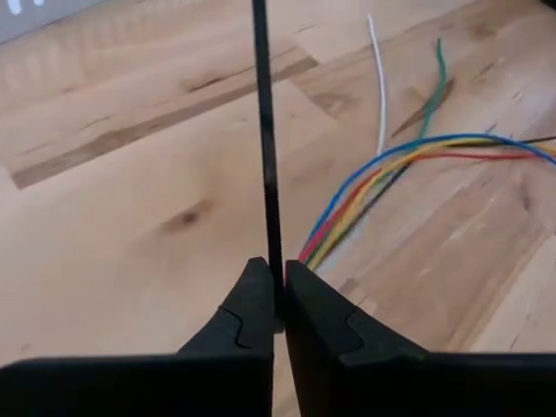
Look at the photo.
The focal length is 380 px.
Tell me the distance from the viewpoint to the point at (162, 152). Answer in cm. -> About 18.5 cm.
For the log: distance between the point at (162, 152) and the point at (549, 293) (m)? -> About 0.216 m.
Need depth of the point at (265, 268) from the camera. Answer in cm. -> About 9.7 cm.
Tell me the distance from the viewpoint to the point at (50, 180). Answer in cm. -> About 16.0 cm.
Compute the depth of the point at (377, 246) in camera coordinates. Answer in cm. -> About 19.4 cm.
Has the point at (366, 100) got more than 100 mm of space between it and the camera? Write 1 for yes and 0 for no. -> 1
